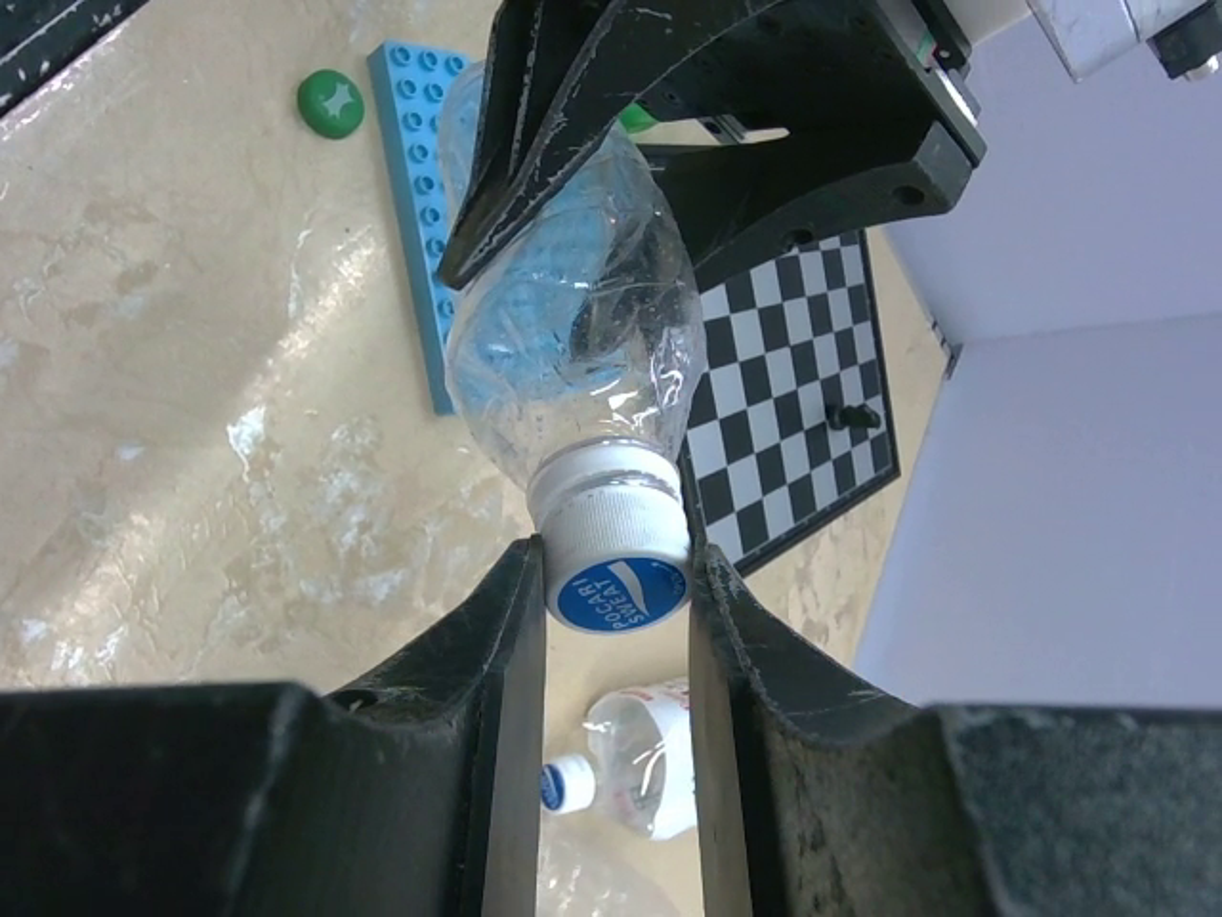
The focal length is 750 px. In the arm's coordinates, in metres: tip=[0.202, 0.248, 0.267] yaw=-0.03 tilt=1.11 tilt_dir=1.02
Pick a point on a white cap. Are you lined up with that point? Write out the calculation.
White cap: pixel (604, 501)
Where the gripper would land if it went straight down: (619, 560)
Error right in the picture ≈ -0.007 m
Error up in the picture ≈ 0.012 m
Picture right, in the arm's axes = (cos(yaw), sin(yaw)) = (cos(-0.03), sin(-0.03)) = (1.000, -0.030)
Picture up, in the arm's axes = (-sin(yaw), cos(yaw)) = (0.030, 1.000)
Move = error right × picture right + error up × picture up = -0.007 × (1.000, -0.030) + 0.012 × (0.030, 1.000) = (-0.007, 0.012) m
Target = tip + move = (0.202, 0.248) + (-0.007, 0.012) = (0.195, 0.260) m
Length of the move = √((-0.007)² + 0.012²) = 0.014 m
Lined up (within 0.02 m)? 0.014 < 0.02, so yes
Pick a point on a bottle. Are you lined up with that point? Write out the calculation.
Bottle: pixel (575, 352)
Where the gripper would land if it went straight down: (619, 560)
Error right in the picture ≈ 0.003 m
Error up in the picture ≈ 0.043 m
Picture right, in the arm's axes = (cos(yaw), sin(yaw)) = (cos(-0.03), sin(-0.03)) = (1.000, -0.030)
Picture up, in the arm's axes = (-sin(yaw), cos(yaw)) = (0.030, 1.000)
Move = error right × picture right + error up × picture up = 0.003 × (1.000, -0.030) + 0.043 × (0.030, 1.000) = (0.004, 0.043) m
Target = tip + move = (0.202, 0.248) + (0.004, 0.043) = (0.206, 0.291) m
Length of the move = √(0.004² + 0.043²) = 0.043 m
Lined up (within 0.02 m)? 0.043 ≥ 0.02, so no
